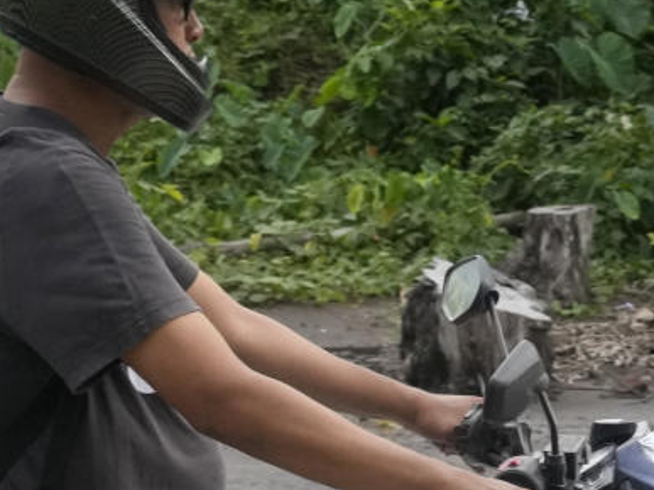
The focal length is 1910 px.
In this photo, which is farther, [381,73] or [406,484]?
[381,73]

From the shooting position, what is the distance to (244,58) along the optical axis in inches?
429

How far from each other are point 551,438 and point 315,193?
659 cm

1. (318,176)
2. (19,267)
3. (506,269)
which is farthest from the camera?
(318,176)

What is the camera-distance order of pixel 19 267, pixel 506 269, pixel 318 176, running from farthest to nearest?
1. pixel 318 176
2. pixel 506 269
3. pixel 19 267

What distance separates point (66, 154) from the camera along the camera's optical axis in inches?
93.3

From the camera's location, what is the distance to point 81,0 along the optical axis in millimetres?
2403

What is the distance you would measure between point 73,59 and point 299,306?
5386 millimetres

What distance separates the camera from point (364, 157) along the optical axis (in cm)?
994

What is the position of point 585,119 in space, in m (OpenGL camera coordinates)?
(1.28, 0.63, -9.65)

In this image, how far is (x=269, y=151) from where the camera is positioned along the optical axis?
378 inches

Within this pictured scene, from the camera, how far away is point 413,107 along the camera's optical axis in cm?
1013

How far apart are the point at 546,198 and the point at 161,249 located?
6548mm

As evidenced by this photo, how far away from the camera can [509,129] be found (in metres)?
9.61

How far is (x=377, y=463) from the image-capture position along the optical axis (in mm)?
2399

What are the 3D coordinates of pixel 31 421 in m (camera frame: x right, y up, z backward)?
(-0.37, -0.22, -2.36)

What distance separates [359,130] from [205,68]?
7.57m

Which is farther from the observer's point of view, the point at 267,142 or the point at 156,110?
the point at 267,142

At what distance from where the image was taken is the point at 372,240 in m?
8.55

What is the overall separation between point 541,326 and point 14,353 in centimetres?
423

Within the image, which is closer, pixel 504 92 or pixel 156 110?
pixel 156 110

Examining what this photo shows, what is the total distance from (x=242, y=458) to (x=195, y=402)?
12.3ft

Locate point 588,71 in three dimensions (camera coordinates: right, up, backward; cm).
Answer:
(135, 90, -1002)
